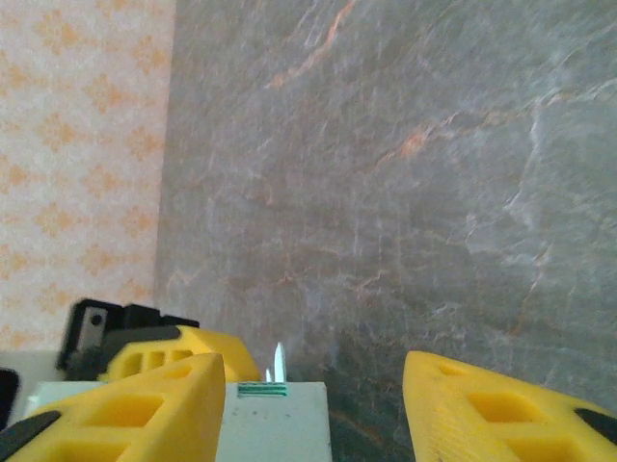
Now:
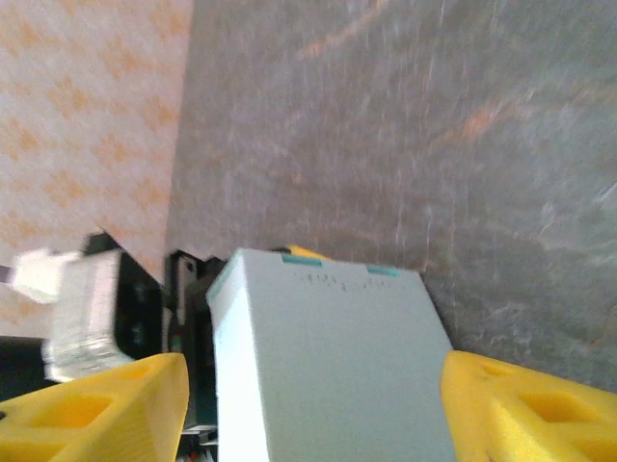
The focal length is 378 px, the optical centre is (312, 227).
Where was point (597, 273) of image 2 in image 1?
[510, 271]
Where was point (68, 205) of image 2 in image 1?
[59, 235]
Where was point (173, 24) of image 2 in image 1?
[154, 58]
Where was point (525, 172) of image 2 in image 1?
[452, 186]
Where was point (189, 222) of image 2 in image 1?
[176, 246]
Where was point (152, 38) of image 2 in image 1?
[136, 73]
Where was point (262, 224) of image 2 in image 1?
[241, 244]
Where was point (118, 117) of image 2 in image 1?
[105, 148]
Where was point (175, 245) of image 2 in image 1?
[165, 269]
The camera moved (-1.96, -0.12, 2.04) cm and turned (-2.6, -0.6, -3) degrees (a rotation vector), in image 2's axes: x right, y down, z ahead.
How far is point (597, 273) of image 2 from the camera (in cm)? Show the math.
Match in image 1: (510, 271)
Lens distortion: small
Corrected for the turn = (510, 271) rotated by (2.6, 0.6, 3) degrees = (512, 264)
Disparity in x = 512 - 597 = -85 px
Pixels from centre = 512 - 312 = 200 px
Depth = (focal length × move right - pixels from centre × move ahead) / disparity = (378 × (-1.96) - 200 × 2.04) / (-85) = (-740.88 - 408) / (-85) = -1148.88 / (-85) = 13.5 cm
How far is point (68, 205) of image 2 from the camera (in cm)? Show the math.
Match in image 1: (59, 235)
Lens distortion: small
Corrected for the turn = (59, 235) rotated by (2.6, 0.6, 3) degrees = (65, 205)
Disparity in x = 65 - 68 = -3 px, too small to triangulate
Depth by eye ≈ 60.2 cm
